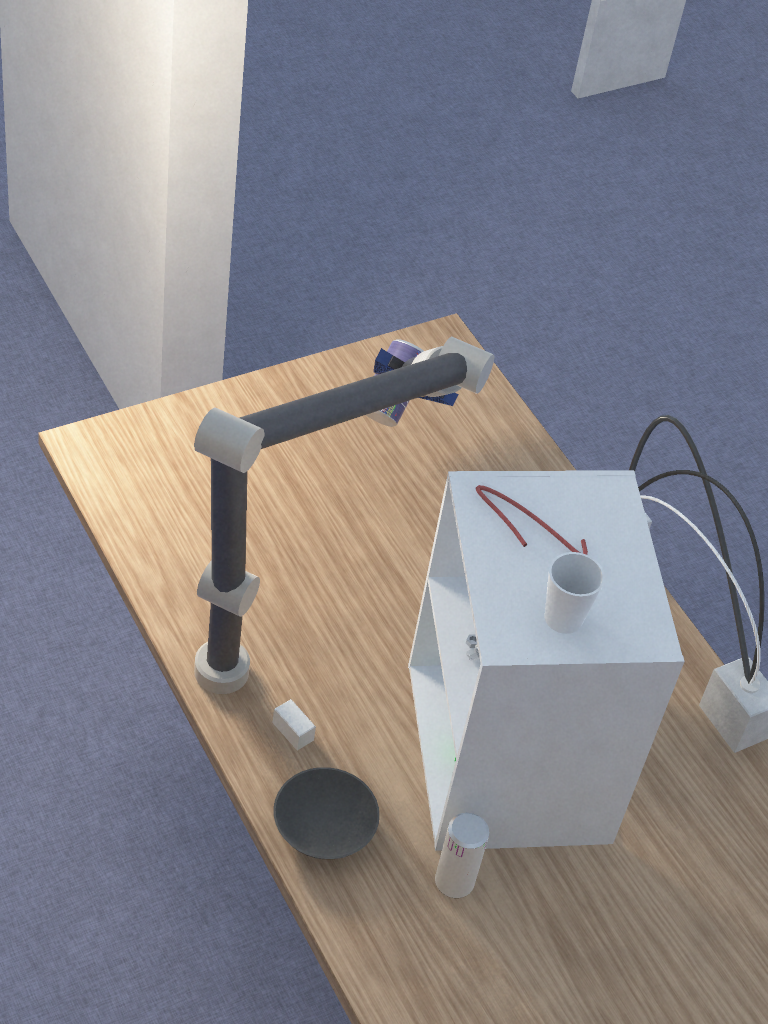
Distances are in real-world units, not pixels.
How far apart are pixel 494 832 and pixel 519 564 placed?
0.406m

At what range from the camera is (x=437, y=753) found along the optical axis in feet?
8.519

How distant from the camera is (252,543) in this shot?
282.1cm

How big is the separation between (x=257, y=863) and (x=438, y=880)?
3.216 feet

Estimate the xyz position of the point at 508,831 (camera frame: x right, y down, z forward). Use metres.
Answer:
(0.166, 0.426, 2.487)

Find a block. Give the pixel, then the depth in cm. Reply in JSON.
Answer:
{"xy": [294, 724], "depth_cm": 256.8}

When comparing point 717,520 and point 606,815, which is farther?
point 717,520

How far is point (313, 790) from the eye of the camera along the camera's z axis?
252.7 cm

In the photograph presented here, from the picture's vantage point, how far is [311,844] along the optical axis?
8.148 feet

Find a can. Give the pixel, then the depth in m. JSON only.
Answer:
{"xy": [461, 855], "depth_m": 2.375}

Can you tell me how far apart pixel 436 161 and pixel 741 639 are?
241.4cm

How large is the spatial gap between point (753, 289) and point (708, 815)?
88.99 inches

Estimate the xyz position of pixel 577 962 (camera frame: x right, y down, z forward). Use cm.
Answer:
(25.1, 58.4, 241.8)

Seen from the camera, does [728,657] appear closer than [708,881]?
No

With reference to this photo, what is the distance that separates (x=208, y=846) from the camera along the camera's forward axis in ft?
11.099

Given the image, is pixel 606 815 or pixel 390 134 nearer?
pixel 606 815

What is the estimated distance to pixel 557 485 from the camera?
7.865ft

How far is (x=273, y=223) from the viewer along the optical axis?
4.540 metres

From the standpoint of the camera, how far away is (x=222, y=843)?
3.390 meters
